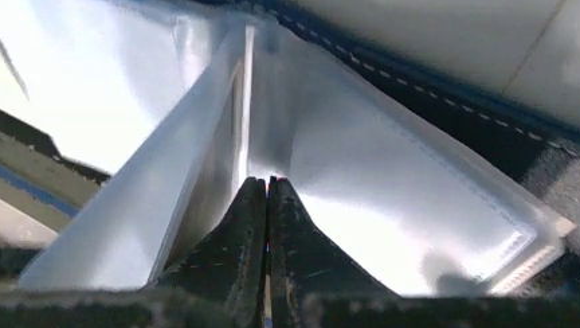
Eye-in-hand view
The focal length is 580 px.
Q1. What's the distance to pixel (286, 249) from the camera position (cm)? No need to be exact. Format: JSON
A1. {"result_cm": 10}

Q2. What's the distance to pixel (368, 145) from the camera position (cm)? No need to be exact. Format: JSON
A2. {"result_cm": 12}

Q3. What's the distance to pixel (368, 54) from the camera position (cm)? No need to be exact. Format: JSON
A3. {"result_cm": 10}

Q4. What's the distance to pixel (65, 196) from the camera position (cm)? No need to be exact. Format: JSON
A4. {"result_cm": 30}

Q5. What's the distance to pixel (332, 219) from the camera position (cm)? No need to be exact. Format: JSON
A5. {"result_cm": 14}

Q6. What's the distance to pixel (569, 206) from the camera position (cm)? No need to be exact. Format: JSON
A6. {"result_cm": 11}

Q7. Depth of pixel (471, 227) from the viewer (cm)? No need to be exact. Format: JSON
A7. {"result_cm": 12}

